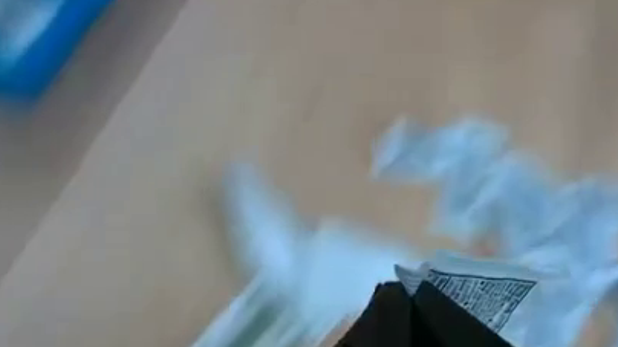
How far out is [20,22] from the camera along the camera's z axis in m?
0.209

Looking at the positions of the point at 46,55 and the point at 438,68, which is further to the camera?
the point at 438,68

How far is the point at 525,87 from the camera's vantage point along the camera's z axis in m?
0.312

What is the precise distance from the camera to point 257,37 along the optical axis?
0.249 meters

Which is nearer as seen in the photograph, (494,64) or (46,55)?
(46,55)

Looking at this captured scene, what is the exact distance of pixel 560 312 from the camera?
27.0 cm

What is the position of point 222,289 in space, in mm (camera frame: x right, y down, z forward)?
(-36, 49, 207)

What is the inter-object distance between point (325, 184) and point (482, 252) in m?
0.098

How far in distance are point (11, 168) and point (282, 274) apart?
111 millimetres

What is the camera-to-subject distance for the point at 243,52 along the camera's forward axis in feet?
0.801

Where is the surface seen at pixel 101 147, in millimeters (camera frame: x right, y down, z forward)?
(-82, -10, 207)

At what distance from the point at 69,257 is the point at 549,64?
30.5 cm

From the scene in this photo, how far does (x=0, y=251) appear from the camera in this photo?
0.183 metres

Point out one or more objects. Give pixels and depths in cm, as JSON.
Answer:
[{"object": "small printed sachet", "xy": [485, 292], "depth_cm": 25.4}]

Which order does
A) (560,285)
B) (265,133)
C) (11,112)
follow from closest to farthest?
1. (11,112)
2. (265,133)
3. (560,285)

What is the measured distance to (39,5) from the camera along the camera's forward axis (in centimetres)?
21.4

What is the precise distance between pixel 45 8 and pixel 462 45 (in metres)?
0.218

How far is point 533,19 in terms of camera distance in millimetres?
333
